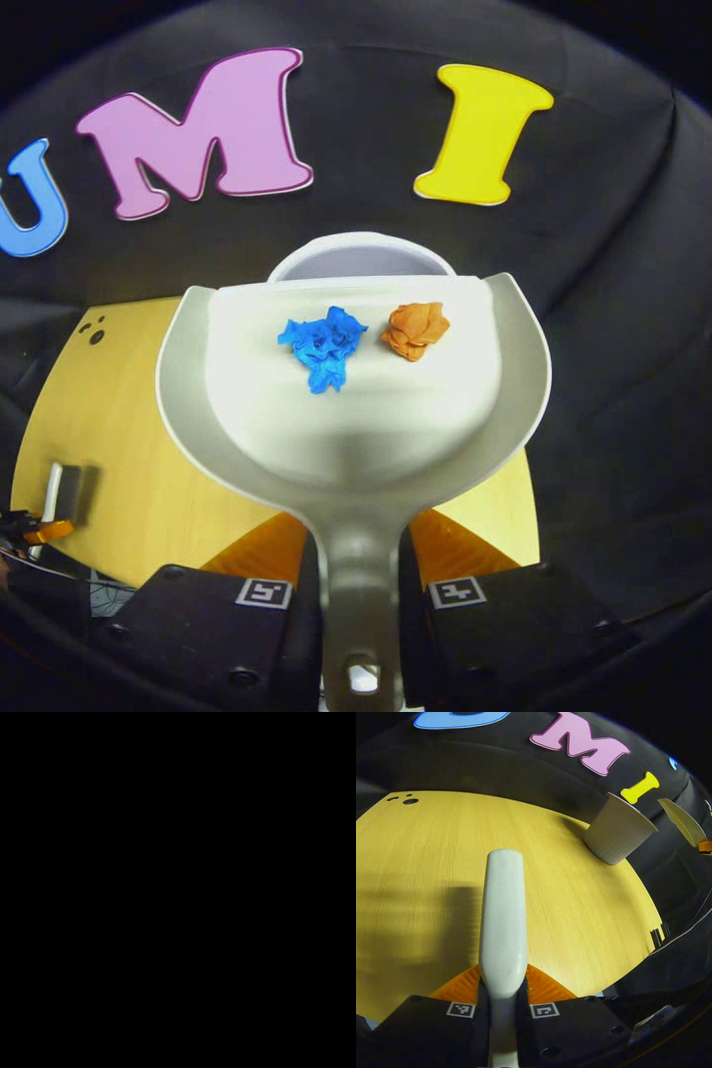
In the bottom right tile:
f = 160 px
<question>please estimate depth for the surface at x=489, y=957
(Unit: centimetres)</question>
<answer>10 centimetres</answer>
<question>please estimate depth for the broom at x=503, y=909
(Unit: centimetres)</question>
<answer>12 centimetres</answer>
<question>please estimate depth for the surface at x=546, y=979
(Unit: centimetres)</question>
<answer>10 centimetres</answer>
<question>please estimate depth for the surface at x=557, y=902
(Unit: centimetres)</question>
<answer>30 centimetres</answer>
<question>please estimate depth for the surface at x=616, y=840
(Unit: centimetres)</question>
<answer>46 centimetres</answer>
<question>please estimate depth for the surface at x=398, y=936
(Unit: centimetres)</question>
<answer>14 centimetres</answer>
